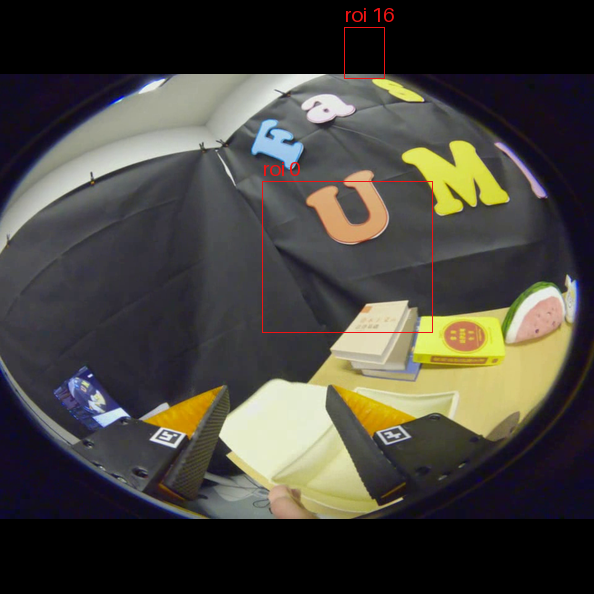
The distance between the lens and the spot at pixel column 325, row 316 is 1070 mm.
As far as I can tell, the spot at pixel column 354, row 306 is 964 mm from the camera.
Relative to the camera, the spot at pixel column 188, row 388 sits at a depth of 678 mm.
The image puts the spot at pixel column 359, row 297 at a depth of 894 mm.
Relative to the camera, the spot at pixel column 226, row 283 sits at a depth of 850 mm.
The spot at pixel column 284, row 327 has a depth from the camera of 974 mm.
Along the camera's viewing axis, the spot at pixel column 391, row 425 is 77 mm out.
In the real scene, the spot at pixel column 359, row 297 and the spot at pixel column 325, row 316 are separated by 253 mm, point to point.
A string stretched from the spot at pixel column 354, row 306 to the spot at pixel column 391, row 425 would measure 917 mm.
